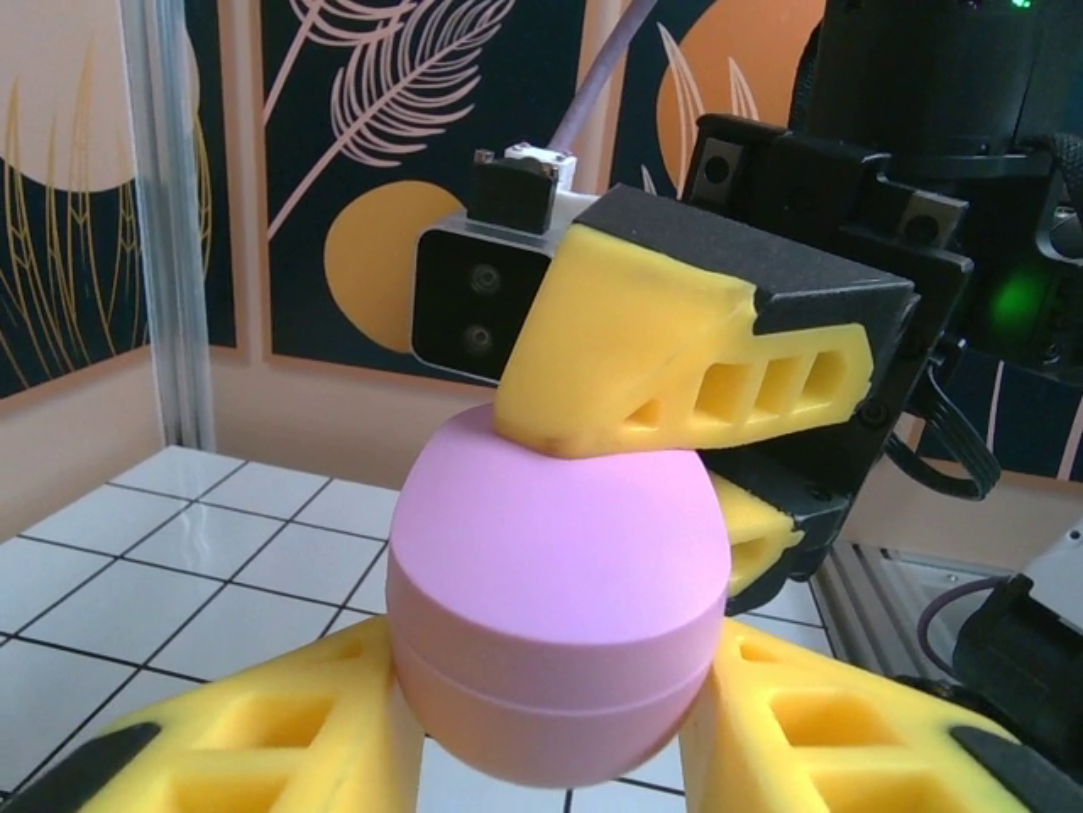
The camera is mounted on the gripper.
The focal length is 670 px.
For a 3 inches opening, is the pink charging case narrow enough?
Yes.
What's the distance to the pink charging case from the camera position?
2.6 inches.
